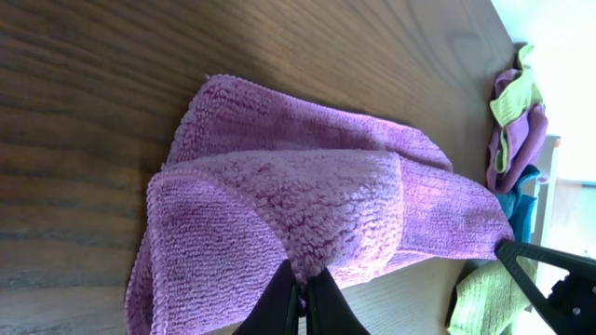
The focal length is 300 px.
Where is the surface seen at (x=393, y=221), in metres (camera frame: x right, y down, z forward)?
(0.042, 0.024, 0.136)

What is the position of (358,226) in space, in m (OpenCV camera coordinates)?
(0.022, 0.022, 0.112)

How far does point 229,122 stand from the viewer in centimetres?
14.1

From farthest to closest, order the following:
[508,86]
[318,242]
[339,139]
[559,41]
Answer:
1. [559,41]
2. [508,86]
3. [339,139]
4. [318,242]

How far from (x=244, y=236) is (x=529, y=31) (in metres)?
0.594

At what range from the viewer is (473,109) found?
15.98 inches

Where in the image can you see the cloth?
(278, 214)

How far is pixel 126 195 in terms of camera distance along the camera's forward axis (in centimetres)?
12.2

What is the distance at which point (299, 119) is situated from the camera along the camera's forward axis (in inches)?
6.71

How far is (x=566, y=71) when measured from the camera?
608 mm

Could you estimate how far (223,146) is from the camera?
139 mm

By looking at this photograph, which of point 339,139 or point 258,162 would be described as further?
point 339,139

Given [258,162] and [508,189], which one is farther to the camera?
[508,189]

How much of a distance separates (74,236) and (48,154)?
3.2 cm

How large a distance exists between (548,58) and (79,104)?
0.739 metres

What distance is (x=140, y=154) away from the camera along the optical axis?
125 millimetres

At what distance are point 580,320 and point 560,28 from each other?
47.2 cm

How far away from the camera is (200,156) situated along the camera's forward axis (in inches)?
5.23
